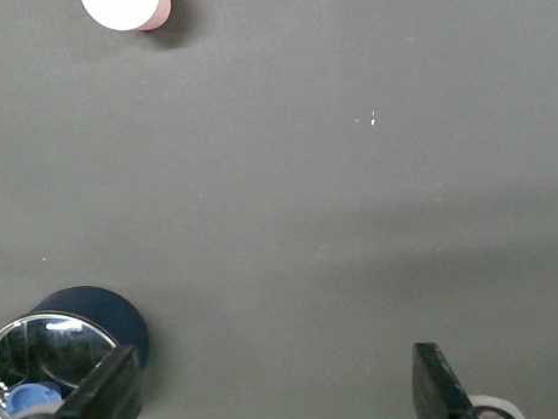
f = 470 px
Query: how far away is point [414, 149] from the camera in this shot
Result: approx. 55.6 cm
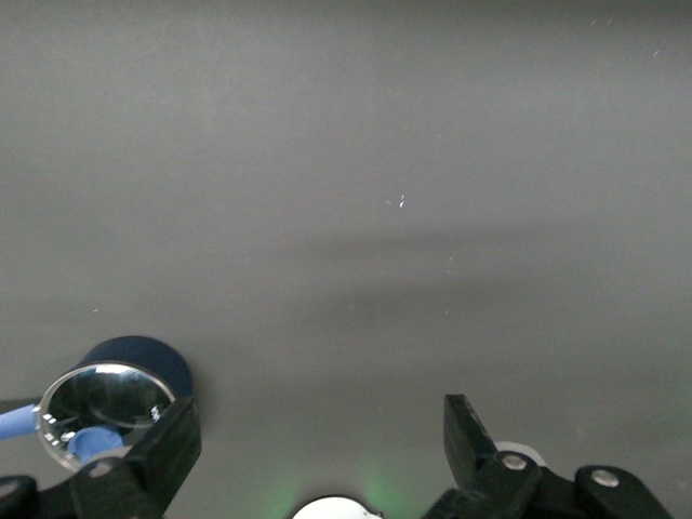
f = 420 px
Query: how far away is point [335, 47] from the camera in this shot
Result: approx. 51.7 cm
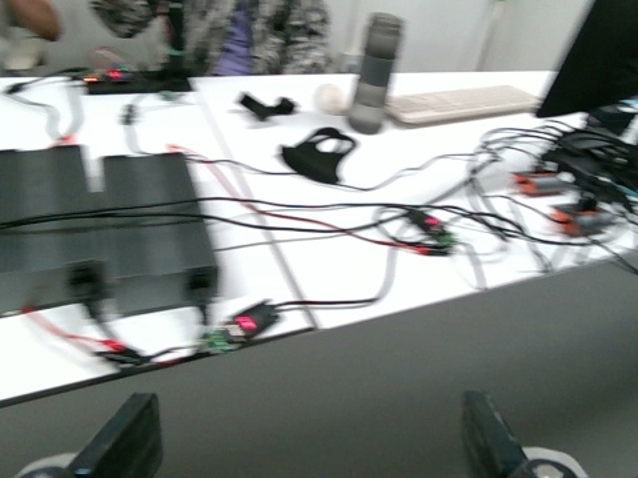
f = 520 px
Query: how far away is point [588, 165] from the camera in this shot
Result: approx. 94.8 cm
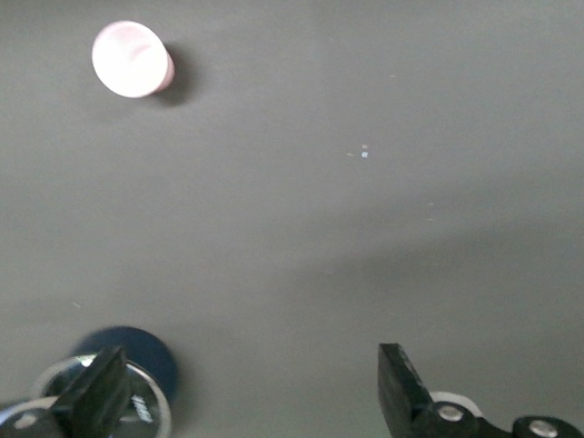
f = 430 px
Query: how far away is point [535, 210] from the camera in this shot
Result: approx. 58.9 cm
